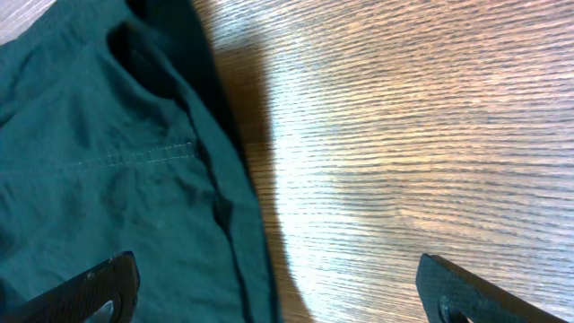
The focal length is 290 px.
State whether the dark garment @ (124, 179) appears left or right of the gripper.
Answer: The dark garment @ (124, 179)? left.
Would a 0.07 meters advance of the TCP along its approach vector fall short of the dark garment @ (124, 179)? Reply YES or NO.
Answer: YES
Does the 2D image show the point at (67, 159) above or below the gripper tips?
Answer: In the 2D image, the point at (67, 159) is above the gripper tips.
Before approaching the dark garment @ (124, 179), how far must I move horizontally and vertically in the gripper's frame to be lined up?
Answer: The gripper should go 0.108 meters to the left and 0.021 meters down.
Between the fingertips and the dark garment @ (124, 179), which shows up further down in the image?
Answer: In the image, the fingertips appear further down.
